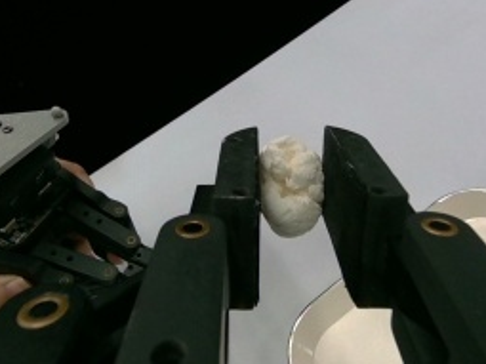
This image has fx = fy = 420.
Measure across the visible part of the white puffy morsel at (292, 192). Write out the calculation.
True span: about 2.7 cm
Opposite edges: (290, 137), (294, 235)
Span in the image = sqrt((294 - 290)^2 + (235 - 137)^2) = 98 px
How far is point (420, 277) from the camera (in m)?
0.063
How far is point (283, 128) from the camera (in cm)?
39.9
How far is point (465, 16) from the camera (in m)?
0.399
